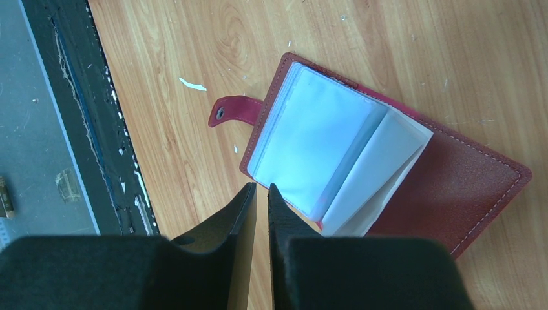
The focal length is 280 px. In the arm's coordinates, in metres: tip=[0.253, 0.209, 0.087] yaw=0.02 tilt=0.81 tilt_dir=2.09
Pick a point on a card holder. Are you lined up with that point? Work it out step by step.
Card holder: pixel (463, 181)
Spot straight below the gripper: (300, 167)
Error right in the picture: about 0.099 m
Error up in the picture: about 0.002 m
Picture right, in the arm's axes = (cos(yaw), sin(yaw)) = (cos(0.02), sin(0.02)) = (1.000, 0.020)
Picture up, in the arm's axes = (-sin(yaw), cos(yaw)) = (-0.020, 1.000)
Move = error right * picture right + error up * picture up = 0.099 * (1.000, 0.020) + 0.002 * (-0.020, 1.000) = (0.099, 0.004) m
Goal = tip + move = (0.253, 0.209) + (0.099, 0.004) = (0.352, 0.213) m
Distance to move = sqrt(0.099^2 + 0.004^2) = 0.099 m
Lined up (within 0.02 m)? 0.099 >= 0.02, so no
